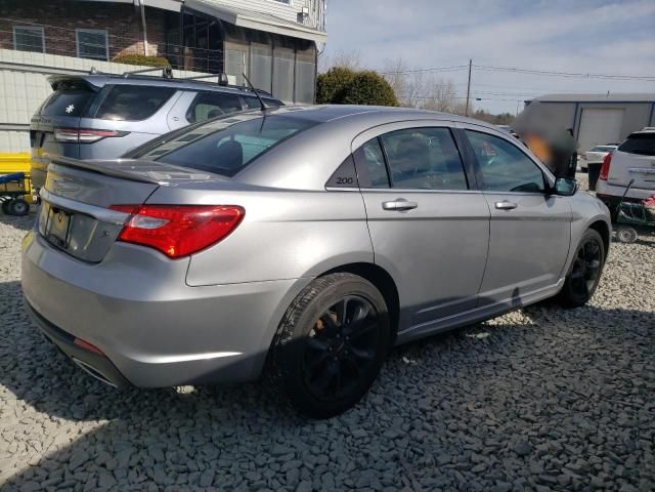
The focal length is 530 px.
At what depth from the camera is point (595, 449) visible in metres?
2.69

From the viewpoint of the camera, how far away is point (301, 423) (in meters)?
2.77

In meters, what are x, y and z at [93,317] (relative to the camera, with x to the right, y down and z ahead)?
(-1.01, 0.31, 2.28)

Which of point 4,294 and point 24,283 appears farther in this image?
point 4,294

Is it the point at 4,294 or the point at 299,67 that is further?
the point at 299,67

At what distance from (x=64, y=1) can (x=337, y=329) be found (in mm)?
15911

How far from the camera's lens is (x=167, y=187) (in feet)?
7.46

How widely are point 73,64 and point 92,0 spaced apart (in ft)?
13.1

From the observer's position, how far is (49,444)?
2502mm

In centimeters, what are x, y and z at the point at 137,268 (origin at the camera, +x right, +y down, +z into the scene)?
(-79, 9, 221)

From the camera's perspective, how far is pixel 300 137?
2764 mm

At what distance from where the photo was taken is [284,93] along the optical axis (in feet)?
57.7

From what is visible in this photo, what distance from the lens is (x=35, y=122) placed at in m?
6.32

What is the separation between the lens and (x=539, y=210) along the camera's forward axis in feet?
12.7

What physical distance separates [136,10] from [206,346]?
15.9 metres

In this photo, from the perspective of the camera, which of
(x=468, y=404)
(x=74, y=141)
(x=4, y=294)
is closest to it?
(x=468, y=404)

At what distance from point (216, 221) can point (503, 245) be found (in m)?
2.10

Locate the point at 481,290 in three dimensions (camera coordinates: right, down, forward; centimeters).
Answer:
(103, 30, 353)

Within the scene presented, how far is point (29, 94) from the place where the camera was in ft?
32.6

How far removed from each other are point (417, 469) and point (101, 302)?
5.27 feet

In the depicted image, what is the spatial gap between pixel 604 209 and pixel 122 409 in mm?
4211

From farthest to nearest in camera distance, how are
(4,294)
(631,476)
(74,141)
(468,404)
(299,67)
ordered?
(299,67) → (74,141) → (4,294) → (468,404) → (631,476)

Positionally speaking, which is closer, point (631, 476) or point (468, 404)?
point (631, 476)
